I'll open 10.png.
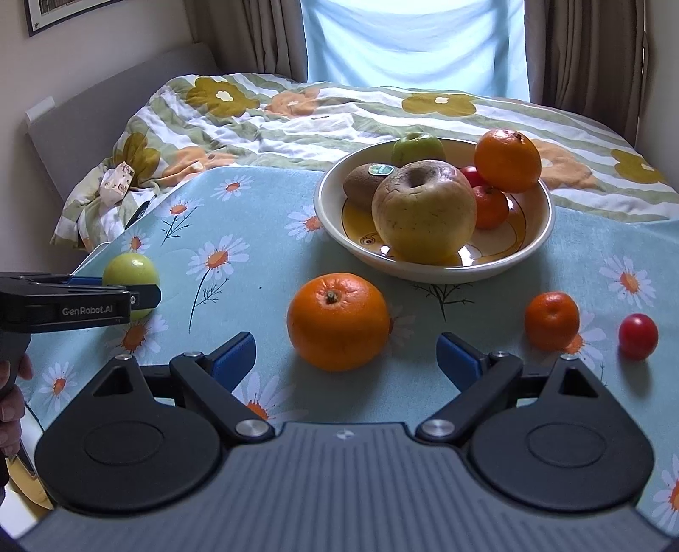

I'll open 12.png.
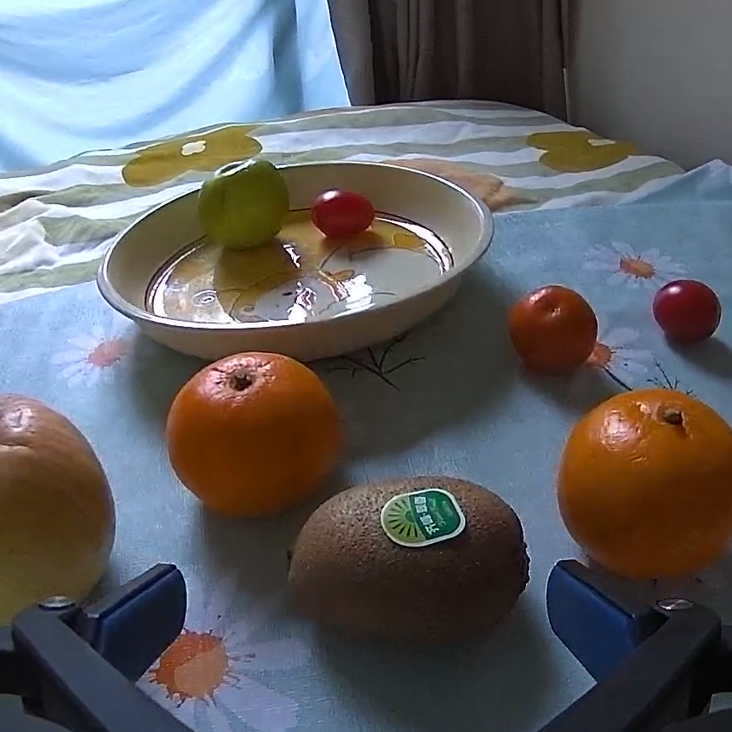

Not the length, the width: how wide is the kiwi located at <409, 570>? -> 1.8 inches
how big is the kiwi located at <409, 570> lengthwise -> 2.5 inches
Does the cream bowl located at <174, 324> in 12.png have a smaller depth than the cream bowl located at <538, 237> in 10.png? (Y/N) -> N
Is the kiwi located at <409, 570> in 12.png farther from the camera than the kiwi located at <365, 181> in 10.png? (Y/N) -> N
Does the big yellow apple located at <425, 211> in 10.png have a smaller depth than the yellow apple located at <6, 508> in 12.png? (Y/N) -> N
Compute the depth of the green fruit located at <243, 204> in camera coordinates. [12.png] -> 12.7 inches
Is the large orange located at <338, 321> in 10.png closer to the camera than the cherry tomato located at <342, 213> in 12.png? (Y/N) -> Y
